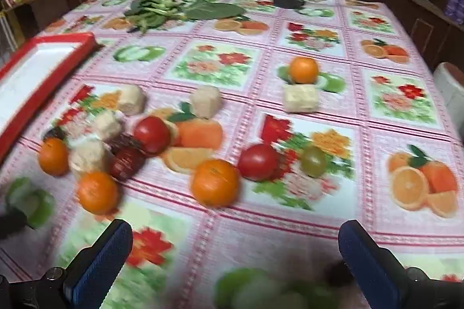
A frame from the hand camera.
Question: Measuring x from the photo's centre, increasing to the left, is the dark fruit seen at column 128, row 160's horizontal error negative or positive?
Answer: positive

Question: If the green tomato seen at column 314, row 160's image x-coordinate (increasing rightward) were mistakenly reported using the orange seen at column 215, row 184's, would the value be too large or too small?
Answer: too small

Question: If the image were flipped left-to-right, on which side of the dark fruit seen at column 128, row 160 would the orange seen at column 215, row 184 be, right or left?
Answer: left

